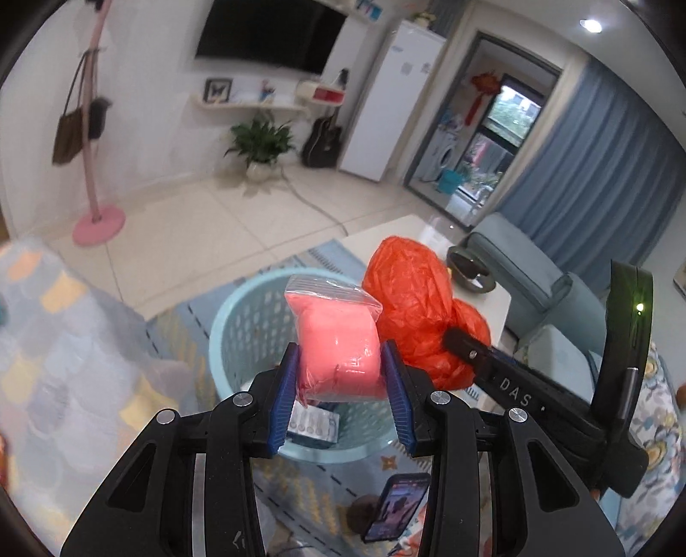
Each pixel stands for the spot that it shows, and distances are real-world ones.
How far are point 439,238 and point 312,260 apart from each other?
72.8 centimetres

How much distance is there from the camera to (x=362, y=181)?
8.058ft

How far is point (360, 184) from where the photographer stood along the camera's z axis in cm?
239.3

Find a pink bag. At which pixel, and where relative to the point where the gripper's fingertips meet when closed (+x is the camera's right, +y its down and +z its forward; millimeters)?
(337, 342), offset (-3, -8, -13)

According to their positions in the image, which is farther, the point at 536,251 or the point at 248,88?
the point at 536,251

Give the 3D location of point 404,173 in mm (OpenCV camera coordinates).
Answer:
(668, -1201, 2633)

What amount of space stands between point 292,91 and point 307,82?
0.454 ft

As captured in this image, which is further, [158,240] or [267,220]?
[267,220]

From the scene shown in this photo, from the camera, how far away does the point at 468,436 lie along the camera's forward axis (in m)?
0.057

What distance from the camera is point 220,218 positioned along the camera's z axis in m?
1.370

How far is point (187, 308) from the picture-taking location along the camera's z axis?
0.525 metres

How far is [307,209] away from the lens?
174.1cm

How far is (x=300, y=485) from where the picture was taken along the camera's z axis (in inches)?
14.30

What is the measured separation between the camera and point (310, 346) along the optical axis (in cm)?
11.4

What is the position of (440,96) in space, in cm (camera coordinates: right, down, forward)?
(97.4, -187.8, 201.8)

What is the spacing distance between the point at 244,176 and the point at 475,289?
1.727 meters

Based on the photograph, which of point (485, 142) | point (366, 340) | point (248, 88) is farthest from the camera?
point (485, 142)

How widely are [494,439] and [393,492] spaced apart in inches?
13.71

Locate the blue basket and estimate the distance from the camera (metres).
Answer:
(240, 325), 0.330 metres
